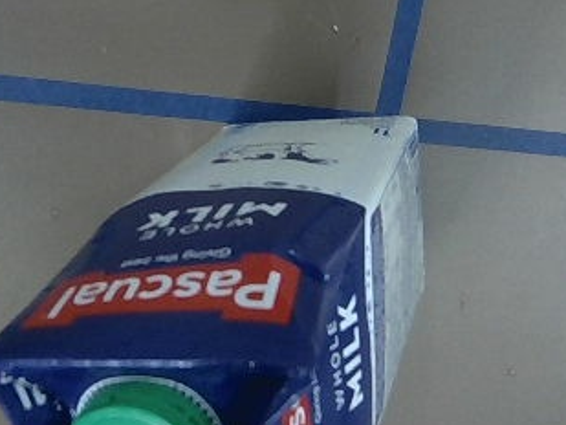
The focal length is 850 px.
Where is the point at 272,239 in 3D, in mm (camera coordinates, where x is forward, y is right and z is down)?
(213, -3, 7)

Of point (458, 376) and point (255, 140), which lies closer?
point (255, 140)

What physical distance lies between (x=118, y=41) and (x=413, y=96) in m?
0.119

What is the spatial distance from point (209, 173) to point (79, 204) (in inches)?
3.48

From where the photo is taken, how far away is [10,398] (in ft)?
0.572

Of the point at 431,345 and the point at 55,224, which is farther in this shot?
the point at 431,345

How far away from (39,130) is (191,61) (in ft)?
0.212

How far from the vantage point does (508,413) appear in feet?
1.345

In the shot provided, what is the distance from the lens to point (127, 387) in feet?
0.542

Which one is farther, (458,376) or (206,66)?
(458,376)

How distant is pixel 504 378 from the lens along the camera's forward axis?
1.320 ft

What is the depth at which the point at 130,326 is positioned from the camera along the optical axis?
177 mm

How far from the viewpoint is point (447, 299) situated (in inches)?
15.00

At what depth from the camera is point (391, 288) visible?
0.265 meters

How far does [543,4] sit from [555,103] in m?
0.041

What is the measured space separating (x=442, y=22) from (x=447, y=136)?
1.83 inches

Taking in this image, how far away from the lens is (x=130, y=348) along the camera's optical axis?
0.170m

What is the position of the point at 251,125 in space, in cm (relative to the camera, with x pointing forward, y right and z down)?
(32.6, -1.2, -3.4)

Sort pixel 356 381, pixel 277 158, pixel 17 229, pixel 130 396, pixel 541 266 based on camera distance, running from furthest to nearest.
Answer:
1. pixel 541 266
2. pixel 17 229
3. pixel 277 158
4. pixel 356 381
5. pixel 130 396

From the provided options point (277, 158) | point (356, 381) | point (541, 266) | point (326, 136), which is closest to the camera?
point (356, 381)

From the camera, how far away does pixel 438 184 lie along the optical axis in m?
0.359

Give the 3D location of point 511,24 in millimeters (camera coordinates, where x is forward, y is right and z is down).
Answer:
(340, 89, -74)

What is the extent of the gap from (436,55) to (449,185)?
5.6 cm
